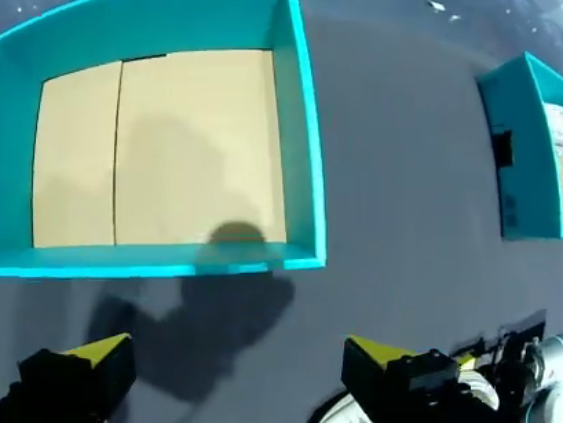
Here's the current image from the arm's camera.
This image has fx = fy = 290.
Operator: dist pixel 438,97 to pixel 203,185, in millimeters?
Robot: Roughly 396 millimetres.
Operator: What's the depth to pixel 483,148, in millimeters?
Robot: Close to 419 millimetres.
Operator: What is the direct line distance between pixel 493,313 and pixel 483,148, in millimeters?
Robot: 296 millimetres or so.
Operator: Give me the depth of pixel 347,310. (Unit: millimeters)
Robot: It's 367 millimetres away.
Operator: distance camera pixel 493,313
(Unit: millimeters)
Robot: Depth: 411 millimetres.
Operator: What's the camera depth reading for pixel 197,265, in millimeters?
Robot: 208 millimetres.
